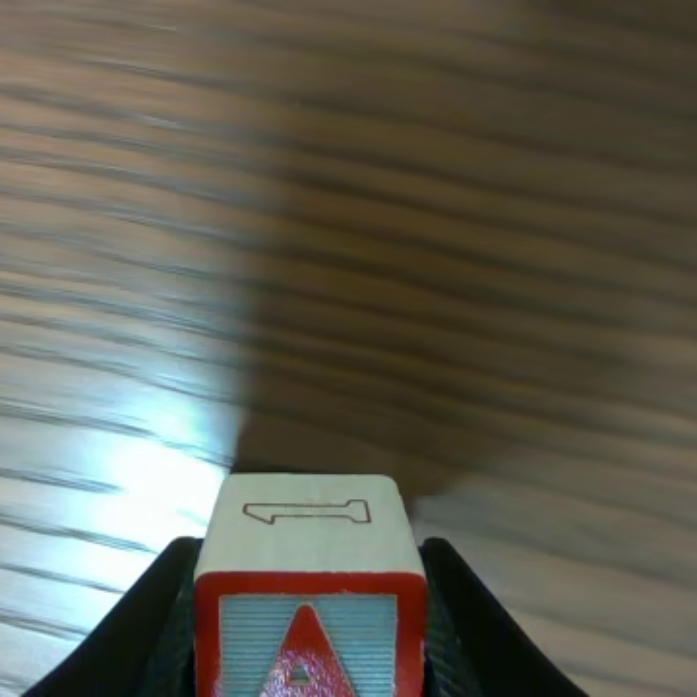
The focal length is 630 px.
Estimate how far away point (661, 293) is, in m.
0.10
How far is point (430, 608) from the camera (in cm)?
7.8
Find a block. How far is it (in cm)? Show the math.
Location: (310, 572)
Opposite edges: (196, 585), (424, 585)
Size in the image = 424 − 196 = 228 px
Physical size ≈ 2.9 cm
Depth = focal length × physical size / size in the image = 630 × 2.9 / 228 = 8.0 cm
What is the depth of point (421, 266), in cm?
9.9
